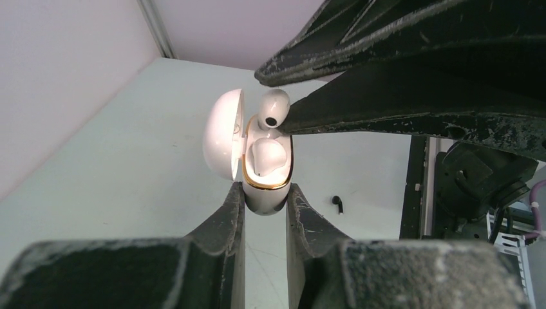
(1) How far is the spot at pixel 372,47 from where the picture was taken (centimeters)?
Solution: 9.6 centimeters
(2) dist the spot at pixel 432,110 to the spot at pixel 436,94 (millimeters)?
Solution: 6 millimeters
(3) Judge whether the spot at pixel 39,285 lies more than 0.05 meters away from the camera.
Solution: No
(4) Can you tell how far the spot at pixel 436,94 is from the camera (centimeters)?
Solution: 10.1 centimeters
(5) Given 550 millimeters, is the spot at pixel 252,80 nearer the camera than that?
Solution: No
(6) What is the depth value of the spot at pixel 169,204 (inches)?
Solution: 19.2 inches
